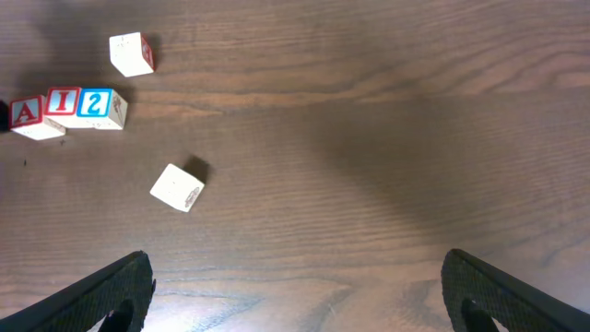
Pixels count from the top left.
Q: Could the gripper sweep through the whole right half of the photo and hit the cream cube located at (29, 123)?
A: no
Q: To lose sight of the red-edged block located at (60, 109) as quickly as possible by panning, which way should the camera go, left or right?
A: right
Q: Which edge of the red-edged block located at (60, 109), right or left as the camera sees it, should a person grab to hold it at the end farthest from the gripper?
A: left
